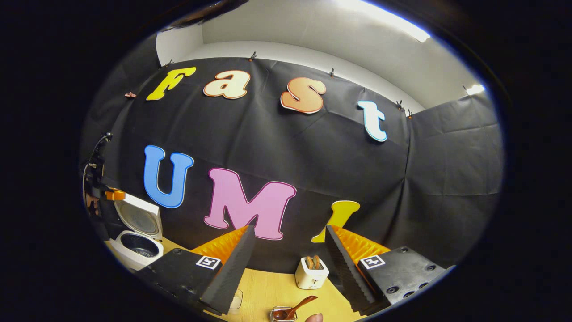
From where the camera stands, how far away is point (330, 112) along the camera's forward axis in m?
0.653

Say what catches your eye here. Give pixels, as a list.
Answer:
- white toaster [311, 273]
- wooden table [268, 290]
- chopstick holder [281, 314]
- white rice cooker [134, 250]
- clear container [237, 300]
- wooden spoon [307, 300]

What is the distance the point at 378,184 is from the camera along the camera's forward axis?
25.20 inches

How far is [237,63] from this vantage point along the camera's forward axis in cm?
63.8

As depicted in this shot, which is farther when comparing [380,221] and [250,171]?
[380,221]

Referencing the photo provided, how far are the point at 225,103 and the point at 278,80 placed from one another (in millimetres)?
329

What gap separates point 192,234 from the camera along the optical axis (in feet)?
1.743

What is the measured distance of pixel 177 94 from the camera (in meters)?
0.503

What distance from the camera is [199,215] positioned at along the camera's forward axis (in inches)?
20.44

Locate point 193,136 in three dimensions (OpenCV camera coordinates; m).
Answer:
(-0.407, -0.141, 0.517)

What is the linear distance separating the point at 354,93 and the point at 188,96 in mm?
966

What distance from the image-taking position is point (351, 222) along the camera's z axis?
0.623 m

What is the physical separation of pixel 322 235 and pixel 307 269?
0.214 meters

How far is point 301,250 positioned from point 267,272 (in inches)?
10.50

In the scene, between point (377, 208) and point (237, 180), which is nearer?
point (237, 180)

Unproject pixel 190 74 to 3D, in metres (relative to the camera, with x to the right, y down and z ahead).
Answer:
(-0.572, -0.606, 0.532)

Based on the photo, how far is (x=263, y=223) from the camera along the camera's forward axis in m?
0.552

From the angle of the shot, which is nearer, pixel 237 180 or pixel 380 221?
pixel 237 180
